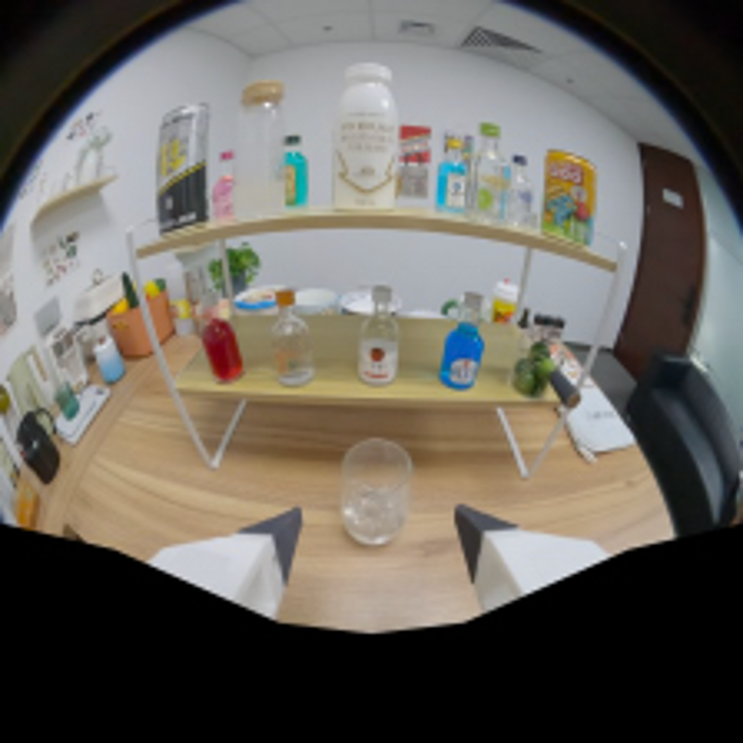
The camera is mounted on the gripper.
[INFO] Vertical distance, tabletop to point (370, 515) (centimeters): 9.4
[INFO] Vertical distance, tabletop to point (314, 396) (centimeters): 15.7
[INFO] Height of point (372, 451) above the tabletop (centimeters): 12.3
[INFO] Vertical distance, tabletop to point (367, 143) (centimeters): 38.5
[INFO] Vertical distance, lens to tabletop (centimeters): 34.1
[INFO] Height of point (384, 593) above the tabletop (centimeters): 0.0
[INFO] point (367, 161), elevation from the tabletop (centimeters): 37.0
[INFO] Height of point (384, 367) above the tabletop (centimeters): 18.4
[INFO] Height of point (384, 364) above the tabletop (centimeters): 18.7
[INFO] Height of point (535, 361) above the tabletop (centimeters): 20.0
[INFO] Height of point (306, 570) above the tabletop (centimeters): 0.0
